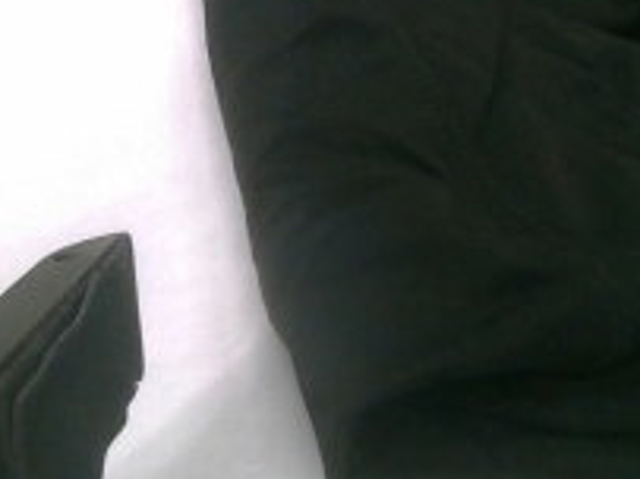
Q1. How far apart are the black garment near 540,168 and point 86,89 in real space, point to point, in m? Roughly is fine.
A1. 0.12 m

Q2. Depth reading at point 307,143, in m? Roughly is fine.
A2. 0.17 m

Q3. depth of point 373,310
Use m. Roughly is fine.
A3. 0.14 m

